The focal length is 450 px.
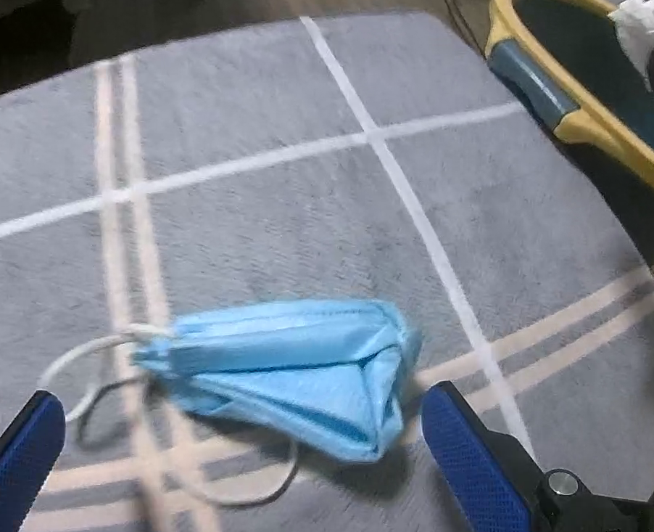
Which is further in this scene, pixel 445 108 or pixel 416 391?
pixel 445 108

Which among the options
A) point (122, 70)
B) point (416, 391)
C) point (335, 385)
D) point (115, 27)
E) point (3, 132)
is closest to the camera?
point (335, 385)

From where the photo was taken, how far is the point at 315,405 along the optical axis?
125 mm

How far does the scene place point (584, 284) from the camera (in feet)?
0.616

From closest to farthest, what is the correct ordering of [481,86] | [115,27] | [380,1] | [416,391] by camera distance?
[416,391], [481,86], [115,27], [380,1]

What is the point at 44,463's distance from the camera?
0.273 ft

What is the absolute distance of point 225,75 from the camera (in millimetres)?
228

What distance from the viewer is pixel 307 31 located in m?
0.256

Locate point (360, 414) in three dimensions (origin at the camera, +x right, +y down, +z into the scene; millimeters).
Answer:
(11, 42, 124)

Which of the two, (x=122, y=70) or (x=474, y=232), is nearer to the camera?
(x=474, y=232)

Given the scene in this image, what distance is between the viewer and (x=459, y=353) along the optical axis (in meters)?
0.167

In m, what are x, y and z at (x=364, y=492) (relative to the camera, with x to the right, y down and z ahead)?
(0.015, 0.076, 0.138)

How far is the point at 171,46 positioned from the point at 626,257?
0.935 ft

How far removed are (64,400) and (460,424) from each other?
135 millimetres

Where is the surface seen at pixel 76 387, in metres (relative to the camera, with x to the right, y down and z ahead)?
(-0.091, 0.046, 0.142)

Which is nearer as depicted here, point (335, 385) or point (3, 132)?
point (335, 385)

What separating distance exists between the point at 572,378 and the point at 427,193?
0.106 m

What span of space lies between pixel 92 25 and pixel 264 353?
57.3cm

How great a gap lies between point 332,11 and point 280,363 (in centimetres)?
74.3

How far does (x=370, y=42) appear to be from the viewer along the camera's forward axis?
25.7 cm

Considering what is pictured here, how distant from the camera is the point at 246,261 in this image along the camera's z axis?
176mm

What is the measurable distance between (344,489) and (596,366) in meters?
0.122

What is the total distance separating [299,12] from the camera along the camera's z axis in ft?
2.256
